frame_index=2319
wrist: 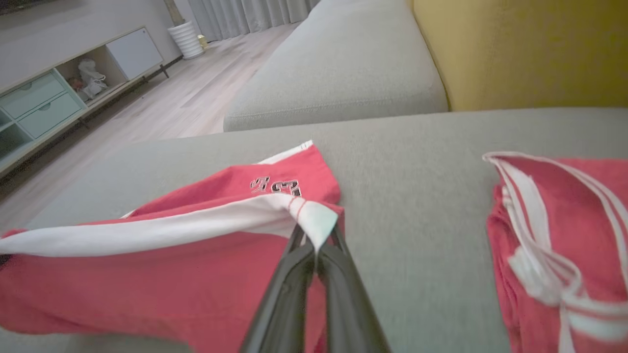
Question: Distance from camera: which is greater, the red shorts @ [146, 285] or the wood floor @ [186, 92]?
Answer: the wood floor

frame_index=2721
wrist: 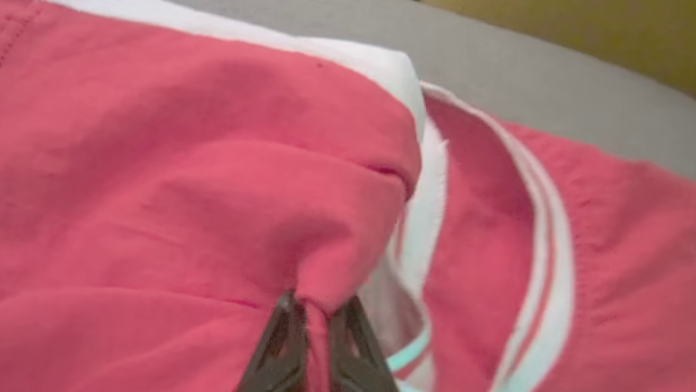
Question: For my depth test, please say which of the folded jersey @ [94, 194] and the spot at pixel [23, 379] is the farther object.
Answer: the folded jersey @ [94, 194]

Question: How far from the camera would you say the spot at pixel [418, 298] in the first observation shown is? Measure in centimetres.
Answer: 18.2 cm

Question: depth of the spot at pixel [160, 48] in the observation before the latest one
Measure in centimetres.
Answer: 281.5 cm

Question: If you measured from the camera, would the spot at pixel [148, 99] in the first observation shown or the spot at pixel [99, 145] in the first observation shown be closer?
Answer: the spot at pixel [99, 145] in the first observation shown

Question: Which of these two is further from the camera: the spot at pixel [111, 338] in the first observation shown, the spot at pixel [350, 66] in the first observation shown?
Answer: the spot at pixel [350, 66] in the first observation shown

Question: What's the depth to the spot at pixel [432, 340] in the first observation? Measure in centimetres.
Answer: 16.3 cm

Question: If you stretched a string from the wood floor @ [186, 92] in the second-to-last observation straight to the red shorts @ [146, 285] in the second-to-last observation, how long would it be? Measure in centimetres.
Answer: 228.6 cm

